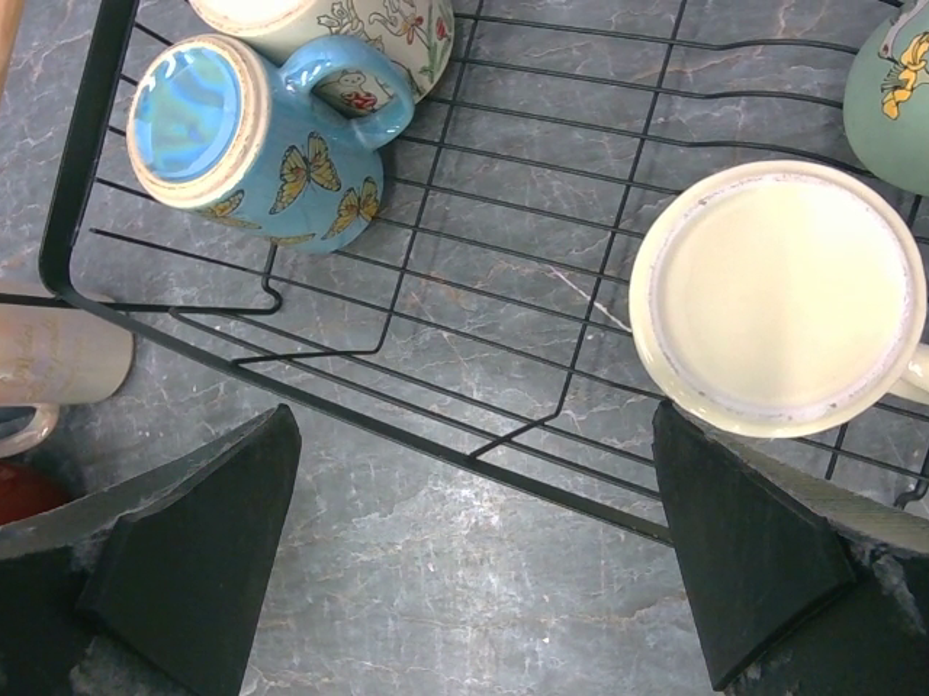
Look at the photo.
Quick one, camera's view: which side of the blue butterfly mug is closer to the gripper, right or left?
right

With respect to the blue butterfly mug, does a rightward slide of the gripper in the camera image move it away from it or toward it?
away from it

